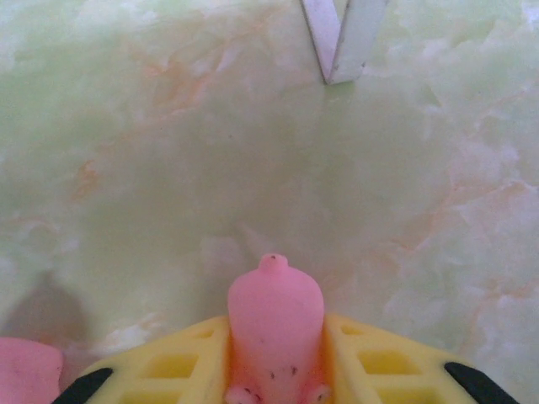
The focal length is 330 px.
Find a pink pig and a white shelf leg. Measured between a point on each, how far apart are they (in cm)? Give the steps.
Pink pig: pixel (275, 302), depth: about 7.8 cm
White shelf leg: pixel (343, 45), depth: about 10.3 cm
Difference in the image plane: about 7.6 cm
Depth difference = 10.3 - 7.8 = 2.5 cm
Total distance = sqrt(difference in the image plane^2 + depth difference^2) = sqrt(7.6^2 + 2.5^2) = 8.0 cm
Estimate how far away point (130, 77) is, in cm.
12.8
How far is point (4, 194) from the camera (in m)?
0.116
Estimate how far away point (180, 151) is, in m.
0.119
